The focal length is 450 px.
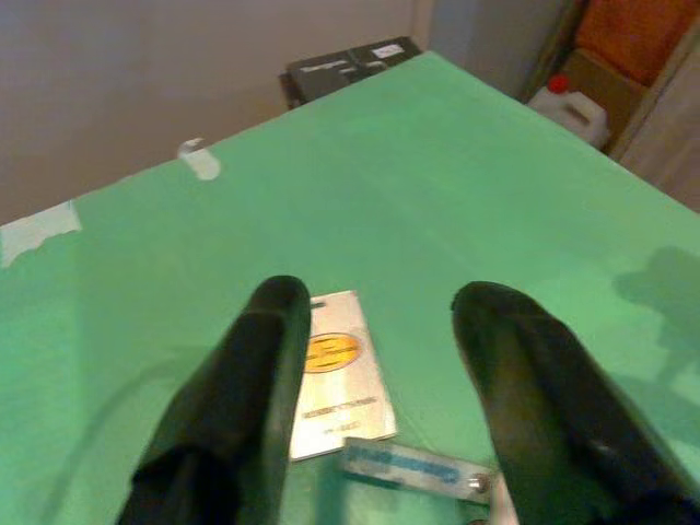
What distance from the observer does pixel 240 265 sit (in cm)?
27.0

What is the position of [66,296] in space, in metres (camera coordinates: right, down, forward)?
(-0.168, 0.018, 0.261)

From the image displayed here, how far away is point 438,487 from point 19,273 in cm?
26.9

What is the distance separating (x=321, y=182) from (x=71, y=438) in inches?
8.03

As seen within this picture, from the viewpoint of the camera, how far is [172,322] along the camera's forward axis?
25.0 cm

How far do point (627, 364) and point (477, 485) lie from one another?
10.4 centimetres

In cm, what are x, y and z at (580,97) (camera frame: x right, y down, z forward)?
(44.0, -32.4, 84.2)

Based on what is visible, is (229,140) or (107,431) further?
(229,140)

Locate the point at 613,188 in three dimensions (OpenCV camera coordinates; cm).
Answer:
(17.7, -5.3, 29.7)

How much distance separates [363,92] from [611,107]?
27.79 inches

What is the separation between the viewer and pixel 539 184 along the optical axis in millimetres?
304

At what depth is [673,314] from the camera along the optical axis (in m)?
0.241

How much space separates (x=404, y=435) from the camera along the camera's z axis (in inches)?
8.34

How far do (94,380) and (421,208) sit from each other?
0.213 metres

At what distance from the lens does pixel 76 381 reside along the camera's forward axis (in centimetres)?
23.0

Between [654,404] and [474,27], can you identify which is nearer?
[654,404]

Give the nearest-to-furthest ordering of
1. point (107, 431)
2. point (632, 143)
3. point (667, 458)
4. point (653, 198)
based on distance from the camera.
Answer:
point (667, 458), point (107, 431), point (653, 198), point (632, 143)

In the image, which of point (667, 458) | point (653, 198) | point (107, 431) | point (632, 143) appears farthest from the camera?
point (632, 143)

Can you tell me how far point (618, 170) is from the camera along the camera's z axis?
12.09 inches

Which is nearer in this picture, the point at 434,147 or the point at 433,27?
the point at 434,147

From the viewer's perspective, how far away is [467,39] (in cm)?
82.7

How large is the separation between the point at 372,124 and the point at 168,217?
6.49 inches

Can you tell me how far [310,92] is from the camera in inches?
15.89
